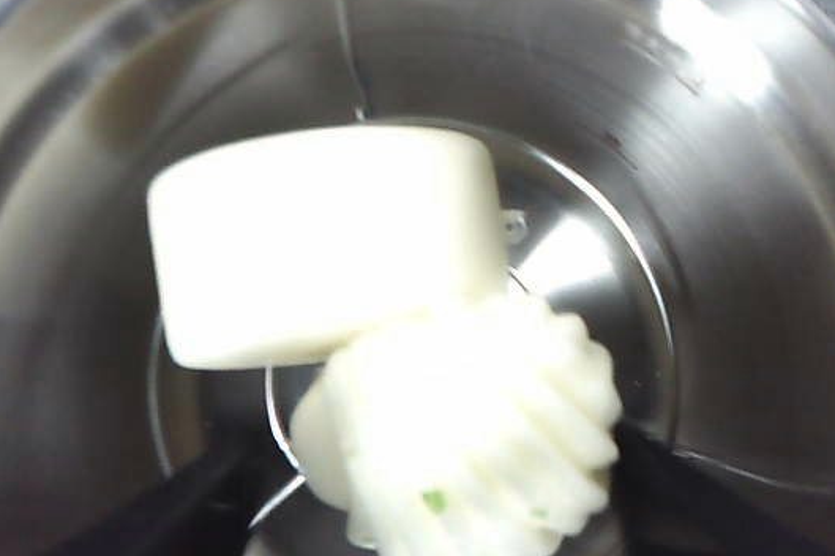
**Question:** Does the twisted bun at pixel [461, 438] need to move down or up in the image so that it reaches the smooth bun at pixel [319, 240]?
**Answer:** Up

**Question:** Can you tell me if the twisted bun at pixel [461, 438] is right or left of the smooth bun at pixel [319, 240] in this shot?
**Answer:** Right

